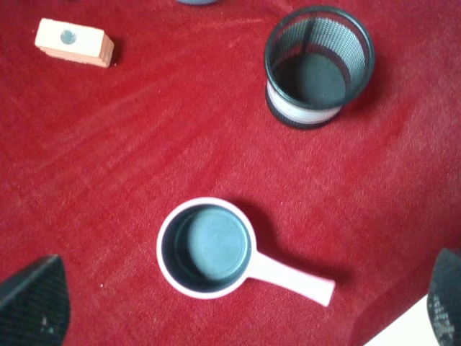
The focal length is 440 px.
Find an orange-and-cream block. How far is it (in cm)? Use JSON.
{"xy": [68, 41], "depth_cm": 43.0}
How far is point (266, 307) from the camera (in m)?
0.427
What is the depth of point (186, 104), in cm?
45.3
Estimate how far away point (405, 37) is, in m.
0.453
